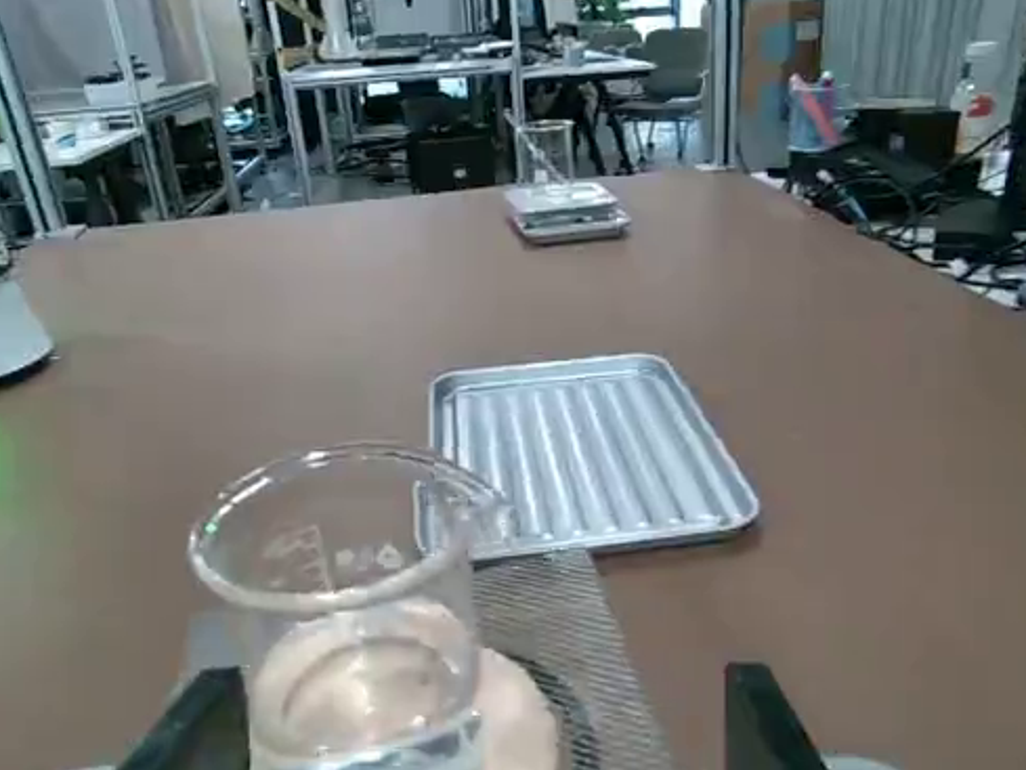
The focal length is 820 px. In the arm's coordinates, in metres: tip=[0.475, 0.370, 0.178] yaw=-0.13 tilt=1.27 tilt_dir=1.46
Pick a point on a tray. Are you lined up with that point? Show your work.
Tray: pixel (603, 452)
Where the gripper would land, going straight down: below the picture
Gap right in the picture: about 0.044 m
Gap up in the picture: about 0.371 m
Picture right, in the arm's axes = (cos(yaw), sin(yaw)) = (cos(-0.13), sin(-0.13)) = (0.992, -0.130)
Picture up, in the arm's axes = (-sin(yaw), cos(yaw)) = (0.130, 0.992)
Move = gap right * picture right + gap up * picture up = 0.044 * (0.992, -0.130) + 0.371 * (0.130, 0.992) = (0.092, 0.362) m
New position = tip + move = (0.475, 0.370) + (0.092, 0.362) = (0.567, 0.732) m
Distance to move = sqrt(0.092^2 + 0.362^2) = 0.374 m
Lined up (within 0.02 m)? 0.374 >= 0.02, so no
